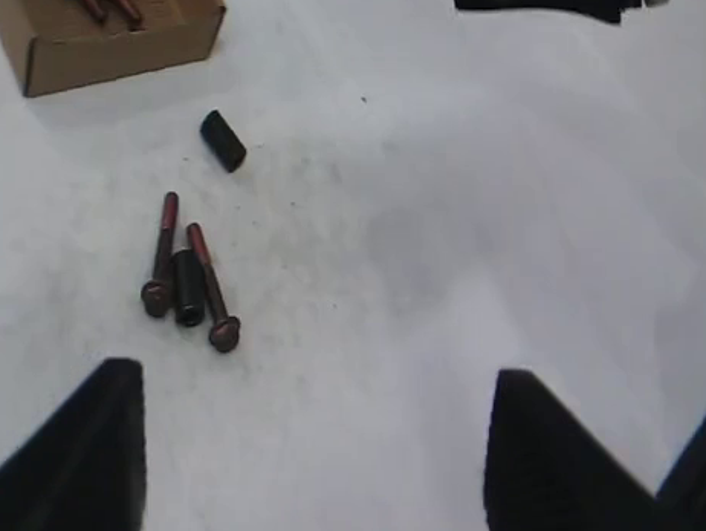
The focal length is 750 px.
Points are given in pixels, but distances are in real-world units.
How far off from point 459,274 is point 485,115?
0.176m

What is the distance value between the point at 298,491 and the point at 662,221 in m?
0.405

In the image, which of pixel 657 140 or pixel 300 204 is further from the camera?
pixel 657 140

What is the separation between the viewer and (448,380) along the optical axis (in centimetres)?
46.5

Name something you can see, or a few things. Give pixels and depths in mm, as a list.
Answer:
- bolts (208, 291): 418 mm

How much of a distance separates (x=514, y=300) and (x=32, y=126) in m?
0.330

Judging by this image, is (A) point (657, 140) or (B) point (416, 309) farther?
(A) point (657, 140)

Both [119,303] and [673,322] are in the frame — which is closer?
[119,303]

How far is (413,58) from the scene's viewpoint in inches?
24.03

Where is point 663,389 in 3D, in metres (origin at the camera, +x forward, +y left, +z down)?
(0.526, -0.205, 0.081)

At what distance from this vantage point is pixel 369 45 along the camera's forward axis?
59.5 centimetres

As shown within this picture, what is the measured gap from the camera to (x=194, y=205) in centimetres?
46.4

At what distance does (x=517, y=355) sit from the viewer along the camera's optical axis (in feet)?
1.623

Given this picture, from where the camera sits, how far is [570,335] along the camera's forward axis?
0.520 m

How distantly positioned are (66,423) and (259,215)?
15.31 inches

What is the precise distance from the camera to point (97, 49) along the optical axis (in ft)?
1.457

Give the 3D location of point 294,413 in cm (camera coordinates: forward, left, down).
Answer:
(41.4, 3.2, 7.9)

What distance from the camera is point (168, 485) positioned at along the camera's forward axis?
1.204 feet
